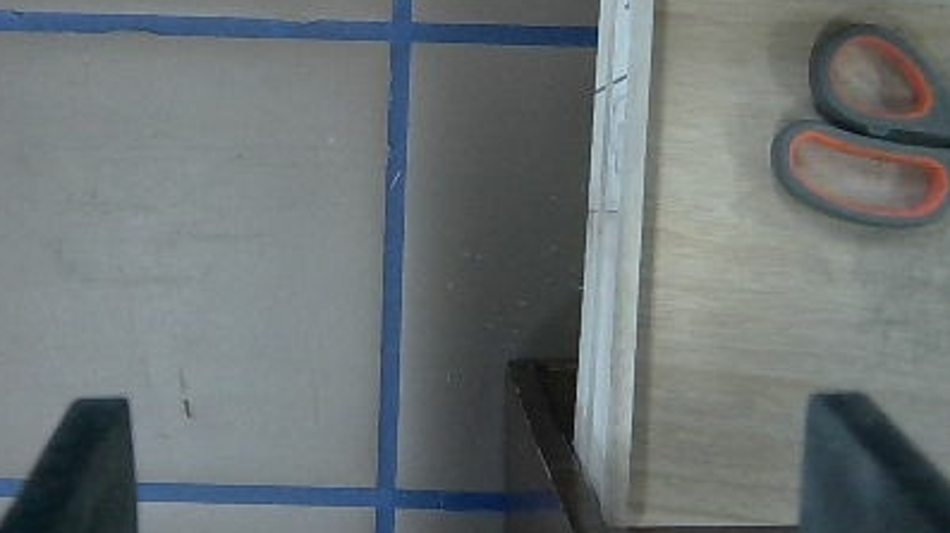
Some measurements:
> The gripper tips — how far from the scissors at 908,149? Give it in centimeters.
33.3
